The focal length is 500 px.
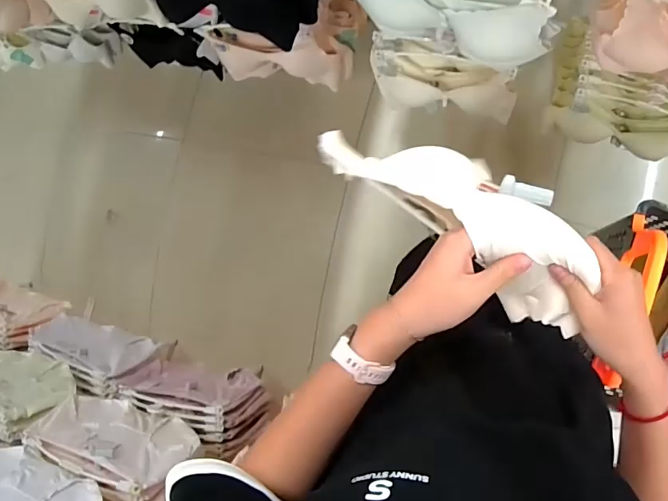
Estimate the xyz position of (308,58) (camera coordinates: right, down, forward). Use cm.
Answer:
(-7.4, -40.5, 100.6)

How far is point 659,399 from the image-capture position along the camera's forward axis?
1.058 feet

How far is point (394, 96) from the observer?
1037mm

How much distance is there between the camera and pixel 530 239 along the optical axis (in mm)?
346

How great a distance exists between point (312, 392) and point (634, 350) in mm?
261

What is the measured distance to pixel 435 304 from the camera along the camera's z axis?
352 mm

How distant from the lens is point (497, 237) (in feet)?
1.165

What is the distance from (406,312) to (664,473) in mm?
263

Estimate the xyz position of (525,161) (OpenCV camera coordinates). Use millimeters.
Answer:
(572, -279, 1410)

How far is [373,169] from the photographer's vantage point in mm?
469

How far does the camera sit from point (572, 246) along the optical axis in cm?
33.8

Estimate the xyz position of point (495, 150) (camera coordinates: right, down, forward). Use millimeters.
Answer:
(458, -296, 1361)

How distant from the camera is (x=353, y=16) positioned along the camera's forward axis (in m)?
1.025

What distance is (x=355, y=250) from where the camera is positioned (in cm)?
147.5
